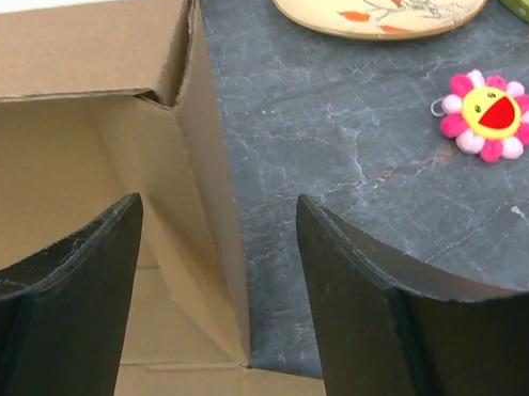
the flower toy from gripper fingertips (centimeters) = 23.3
